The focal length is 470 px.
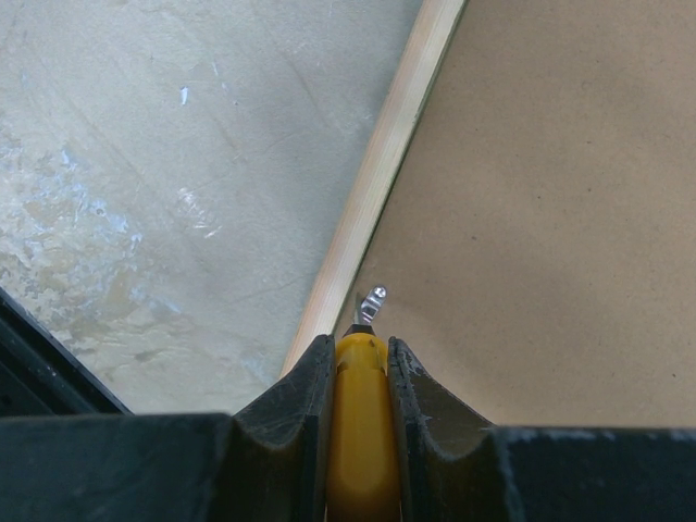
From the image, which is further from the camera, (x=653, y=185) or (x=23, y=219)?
(x=23, y=219)

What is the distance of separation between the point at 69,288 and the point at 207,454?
0.827ft

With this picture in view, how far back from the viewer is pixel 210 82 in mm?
222

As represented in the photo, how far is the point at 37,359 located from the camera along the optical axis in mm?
259

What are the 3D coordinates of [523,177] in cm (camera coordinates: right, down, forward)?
(7.5, -3.5, 19.7)

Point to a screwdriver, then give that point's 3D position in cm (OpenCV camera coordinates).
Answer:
(361, 430), at (0.3, 3.5, 9.7)

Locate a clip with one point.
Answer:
[373,300]

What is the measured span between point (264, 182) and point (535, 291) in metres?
0.133

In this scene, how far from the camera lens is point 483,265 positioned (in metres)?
0.205

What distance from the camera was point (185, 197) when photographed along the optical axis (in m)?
0.232

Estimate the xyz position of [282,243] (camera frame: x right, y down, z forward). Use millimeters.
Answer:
(-31, -9, 228)

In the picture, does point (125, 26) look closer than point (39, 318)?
Yes

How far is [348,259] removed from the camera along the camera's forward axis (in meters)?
0.205

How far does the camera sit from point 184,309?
0.242m

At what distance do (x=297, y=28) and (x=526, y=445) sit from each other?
217 millimetres

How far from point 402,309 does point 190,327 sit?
0.109 meters

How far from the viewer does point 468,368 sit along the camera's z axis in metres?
0.214

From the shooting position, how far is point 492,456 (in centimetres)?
3.7

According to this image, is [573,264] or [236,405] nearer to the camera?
[573,264]
